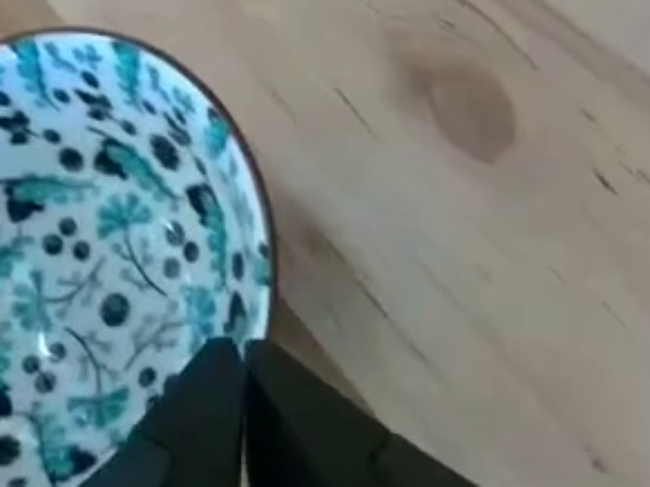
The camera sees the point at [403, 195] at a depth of 17.2 cm.
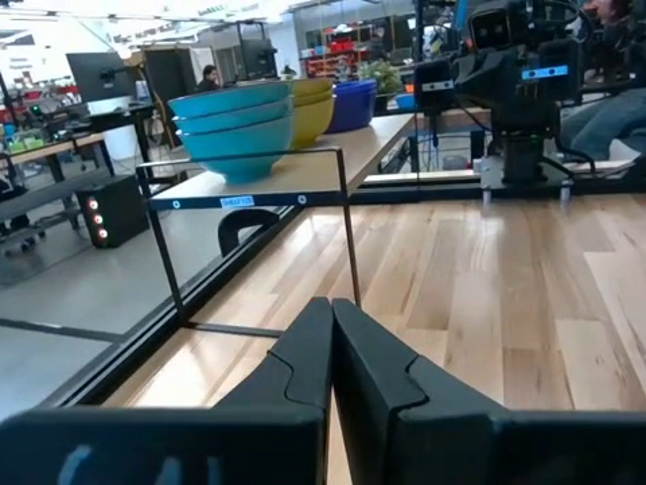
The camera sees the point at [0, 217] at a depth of 282.7 cm.
